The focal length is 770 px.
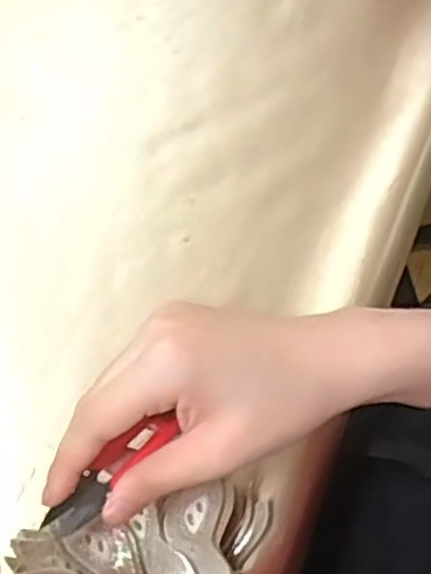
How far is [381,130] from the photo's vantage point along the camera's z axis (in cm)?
47.9

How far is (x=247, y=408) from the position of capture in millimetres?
307

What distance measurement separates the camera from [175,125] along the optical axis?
1.529 feet

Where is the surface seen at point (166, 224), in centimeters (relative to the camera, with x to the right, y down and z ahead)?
(-2.8, -3.4, 44.3)

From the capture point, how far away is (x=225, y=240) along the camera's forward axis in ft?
1.458

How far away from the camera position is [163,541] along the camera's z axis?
1.134 feet

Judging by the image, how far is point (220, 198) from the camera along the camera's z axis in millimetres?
453

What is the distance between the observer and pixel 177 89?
47.7 centimetres

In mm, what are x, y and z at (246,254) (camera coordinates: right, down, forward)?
(16, -16, 443)

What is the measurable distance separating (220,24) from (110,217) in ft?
0.465

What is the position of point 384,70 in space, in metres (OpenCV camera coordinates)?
(0.096, -0.123, 0.495)

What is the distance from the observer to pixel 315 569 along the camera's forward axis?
0.471m

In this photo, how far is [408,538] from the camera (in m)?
0.473

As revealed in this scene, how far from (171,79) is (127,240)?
10.6 centimetres

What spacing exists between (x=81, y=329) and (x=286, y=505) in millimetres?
144
